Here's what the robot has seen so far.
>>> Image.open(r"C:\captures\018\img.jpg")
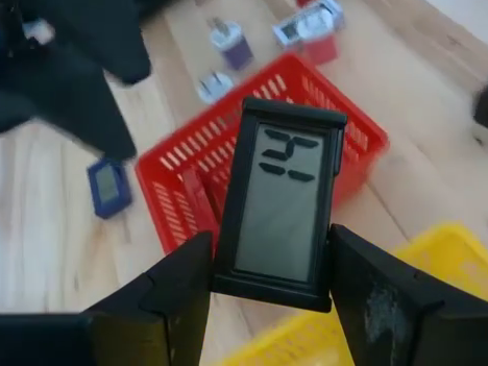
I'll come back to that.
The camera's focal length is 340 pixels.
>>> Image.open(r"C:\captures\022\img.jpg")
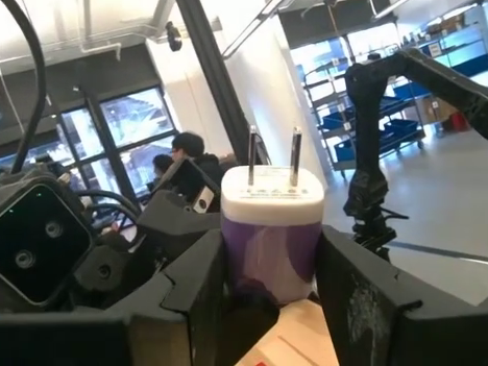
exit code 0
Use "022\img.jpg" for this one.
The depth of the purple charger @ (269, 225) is 9.3 cm.
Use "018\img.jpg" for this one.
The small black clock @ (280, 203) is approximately 3.2 cm in width.
